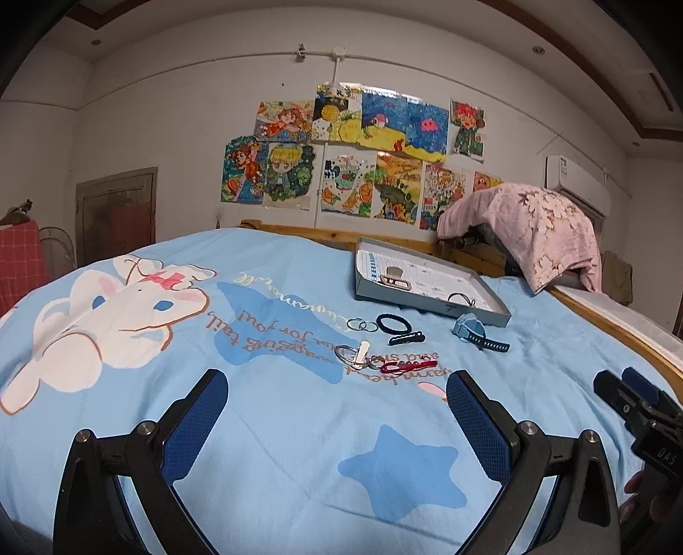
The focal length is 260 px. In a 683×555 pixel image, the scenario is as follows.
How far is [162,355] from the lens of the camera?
0.614ft

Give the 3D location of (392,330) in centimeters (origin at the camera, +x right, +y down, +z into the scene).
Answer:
(8.4, 5.0, 39.9)

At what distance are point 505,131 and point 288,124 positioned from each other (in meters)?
1.330

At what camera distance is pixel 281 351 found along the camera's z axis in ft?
0.885

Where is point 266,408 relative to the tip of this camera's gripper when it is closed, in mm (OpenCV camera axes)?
(-58, 56, 67)

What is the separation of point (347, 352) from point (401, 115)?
1395mm

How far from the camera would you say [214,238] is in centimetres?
52.4

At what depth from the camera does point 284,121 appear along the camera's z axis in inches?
45.42

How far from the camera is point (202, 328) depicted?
0.799ft

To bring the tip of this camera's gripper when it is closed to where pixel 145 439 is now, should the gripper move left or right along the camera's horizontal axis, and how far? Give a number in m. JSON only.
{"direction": "left", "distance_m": 0.057}

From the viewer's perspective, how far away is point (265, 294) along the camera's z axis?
0.367m

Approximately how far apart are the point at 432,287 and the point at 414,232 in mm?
901

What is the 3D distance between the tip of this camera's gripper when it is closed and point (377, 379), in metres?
0.165

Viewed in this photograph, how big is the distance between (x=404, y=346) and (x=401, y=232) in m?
1.146

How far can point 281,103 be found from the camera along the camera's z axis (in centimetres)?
111.7

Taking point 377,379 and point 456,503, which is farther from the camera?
point 377,379

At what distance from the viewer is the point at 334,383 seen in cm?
24.9

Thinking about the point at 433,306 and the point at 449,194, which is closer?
the point at 433,306

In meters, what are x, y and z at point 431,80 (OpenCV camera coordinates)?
(0.547, -1.271, 1.070)

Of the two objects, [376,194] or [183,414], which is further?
[376,194]

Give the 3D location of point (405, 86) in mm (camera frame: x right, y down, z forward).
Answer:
(384, -1191, 1094)

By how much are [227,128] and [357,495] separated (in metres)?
1.596

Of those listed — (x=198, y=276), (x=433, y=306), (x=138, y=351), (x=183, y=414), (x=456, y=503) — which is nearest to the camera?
(x=183, y=414)

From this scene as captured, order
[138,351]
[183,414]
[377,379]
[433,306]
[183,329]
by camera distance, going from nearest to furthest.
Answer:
[183,414] → [138,351] → [183,329] → [377,379] → [433,306]

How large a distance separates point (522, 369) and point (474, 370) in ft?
0.309

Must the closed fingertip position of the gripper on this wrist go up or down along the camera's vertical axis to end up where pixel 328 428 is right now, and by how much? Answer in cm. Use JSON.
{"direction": "down", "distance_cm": 7.0}

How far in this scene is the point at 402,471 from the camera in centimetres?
16.3
